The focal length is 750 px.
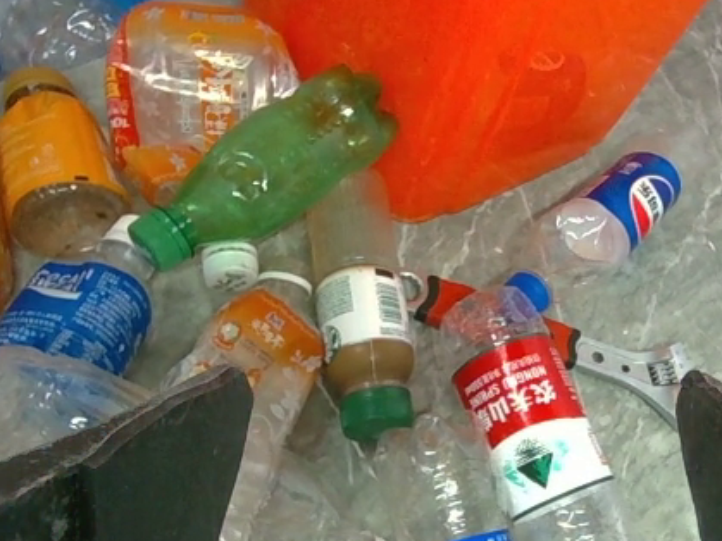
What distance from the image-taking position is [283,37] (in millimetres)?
558

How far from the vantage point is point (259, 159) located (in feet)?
1.339

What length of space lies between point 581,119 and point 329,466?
30.2cm

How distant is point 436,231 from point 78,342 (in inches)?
9.76

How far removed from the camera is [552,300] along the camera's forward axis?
1.683 feet

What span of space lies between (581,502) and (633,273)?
22.4 cm

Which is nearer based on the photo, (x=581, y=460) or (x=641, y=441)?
(x=581, y=460)

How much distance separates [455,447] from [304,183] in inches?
6.51

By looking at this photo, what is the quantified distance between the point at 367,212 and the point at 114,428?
0.369m

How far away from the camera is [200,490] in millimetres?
130

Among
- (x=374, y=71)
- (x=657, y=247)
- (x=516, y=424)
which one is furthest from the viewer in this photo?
(x=657, y=247)

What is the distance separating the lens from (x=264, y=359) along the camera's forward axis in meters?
0.398

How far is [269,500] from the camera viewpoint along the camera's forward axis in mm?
376

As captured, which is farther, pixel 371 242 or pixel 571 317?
pixel 571 317

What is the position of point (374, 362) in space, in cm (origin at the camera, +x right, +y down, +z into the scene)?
(0.9, 5.1, 41.2)

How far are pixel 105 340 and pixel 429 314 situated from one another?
190 mm

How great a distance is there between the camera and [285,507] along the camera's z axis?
37.7 centimetres

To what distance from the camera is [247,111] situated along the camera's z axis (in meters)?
0.501

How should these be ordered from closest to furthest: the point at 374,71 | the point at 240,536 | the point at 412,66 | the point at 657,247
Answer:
1. the point at 240,536
2. the point at 412,66
3. the point at 374,71
4. the point at 657,247

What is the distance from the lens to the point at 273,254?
487 millimetres

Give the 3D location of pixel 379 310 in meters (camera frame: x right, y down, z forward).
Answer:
(0.012, 0.023, 0.425)

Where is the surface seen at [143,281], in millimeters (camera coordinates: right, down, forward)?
(-111, 6, 415)
